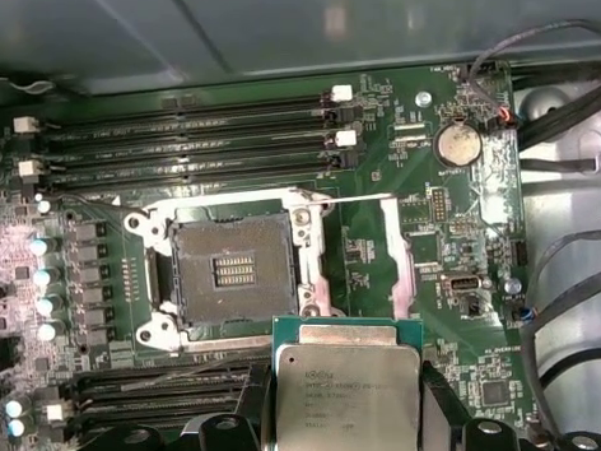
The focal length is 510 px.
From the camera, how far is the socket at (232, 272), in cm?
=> 24.6 cm from the camera.
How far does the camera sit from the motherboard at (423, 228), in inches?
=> About 9.7 in from the camera.
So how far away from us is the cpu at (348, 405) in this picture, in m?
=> About 0.147 m.
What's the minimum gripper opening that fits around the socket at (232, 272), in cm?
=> My estimate is 5.9 cm.
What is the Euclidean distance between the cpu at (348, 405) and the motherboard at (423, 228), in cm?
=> It comes to 11.9 cm.
